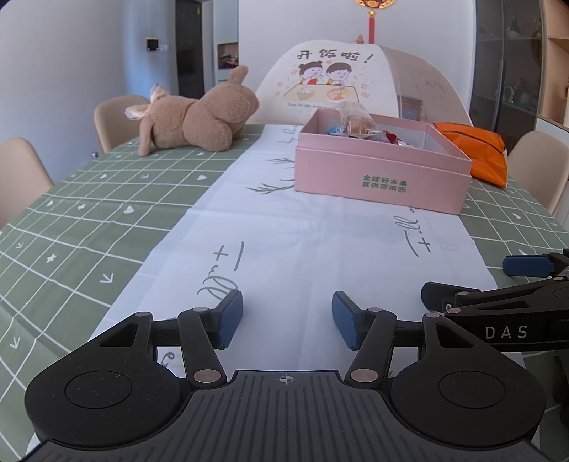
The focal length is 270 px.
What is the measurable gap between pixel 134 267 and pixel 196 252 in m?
0.055

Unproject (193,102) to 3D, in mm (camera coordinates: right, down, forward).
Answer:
(-163, -237, 416)

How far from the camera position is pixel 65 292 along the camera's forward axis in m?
0.165

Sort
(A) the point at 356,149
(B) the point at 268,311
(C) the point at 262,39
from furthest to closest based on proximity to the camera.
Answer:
(C) the point at 262,39
(A) the point at 356,149
(B) the point at 268,311

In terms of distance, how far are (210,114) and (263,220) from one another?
261mm

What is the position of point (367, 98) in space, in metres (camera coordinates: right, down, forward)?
(0.161, -0.265, 0.452)

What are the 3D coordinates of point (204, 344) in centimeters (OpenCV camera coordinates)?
(-2.5, 3.4, 7.6)

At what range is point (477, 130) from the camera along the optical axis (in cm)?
34.3

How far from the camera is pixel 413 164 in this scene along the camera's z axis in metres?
0.246

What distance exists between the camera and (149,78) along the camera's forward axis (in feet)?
7.341

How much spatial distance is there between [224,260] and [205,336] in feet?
0.415

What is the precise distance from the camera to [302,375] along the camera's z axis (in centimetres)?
6.1

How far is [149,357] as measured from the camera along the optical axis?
6.7 cm

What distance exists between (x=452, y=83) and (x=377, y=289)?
2.114 metres

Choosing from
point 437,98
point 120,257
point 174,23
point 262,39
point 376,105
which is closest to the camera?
point 120,257

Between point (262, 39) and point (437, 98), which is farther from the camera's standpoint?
point (262, 39)

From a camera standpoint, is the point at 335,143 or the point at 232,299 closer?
the point at 232,299

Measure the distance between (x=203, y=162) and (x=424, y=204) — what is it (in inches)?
12.29

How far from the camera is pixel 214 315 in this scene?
0.337 feet

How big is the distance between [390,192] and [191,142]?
0.342 meters

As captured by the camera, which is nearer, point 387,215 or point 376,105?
point 387,215

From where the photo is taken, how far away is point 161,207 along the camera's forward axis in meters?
0.275

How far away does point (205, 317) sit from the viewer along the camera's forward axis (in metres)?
0.100
